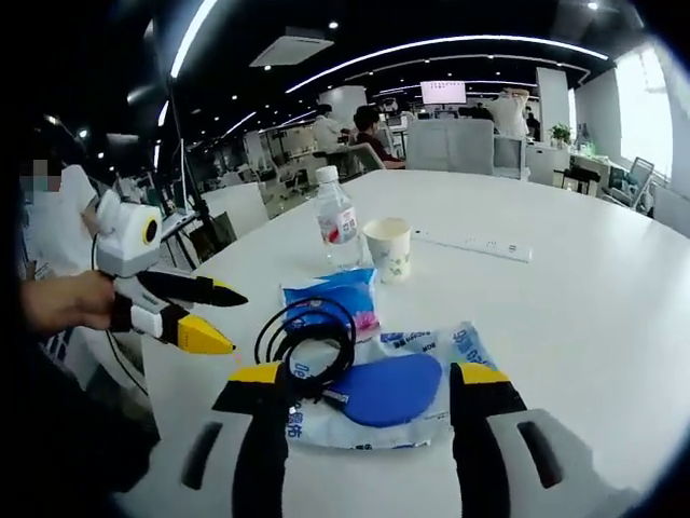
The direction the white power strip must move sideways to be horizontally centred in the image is left.
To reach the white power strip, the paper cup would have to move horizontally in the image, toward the right.
